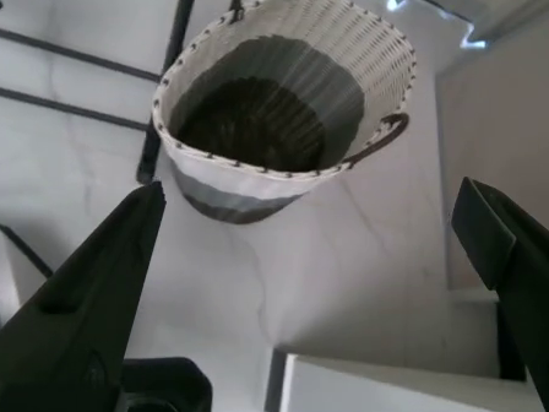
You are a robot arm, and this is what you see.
Camera-to-spot at (x=238, y=341) range (inches)? No need to be exact.
38 inches
How far back from the lens is the spot at (x=393, y=318) (inches)? No need to be exact.
46 inches
Say the depth of the spot at (x=102, y=118). (in inches) No need to be exact.
38 inches
Give me the difference in range between the spot at (x=54, y=66) and the spot at (x=297, y=11), the first being farther. (in inches) No need to be exact.
8 inches
Could you check if the spot at (x=115, y=101) is closer to the camera than 71 inches? Reply YES or NO.
YES
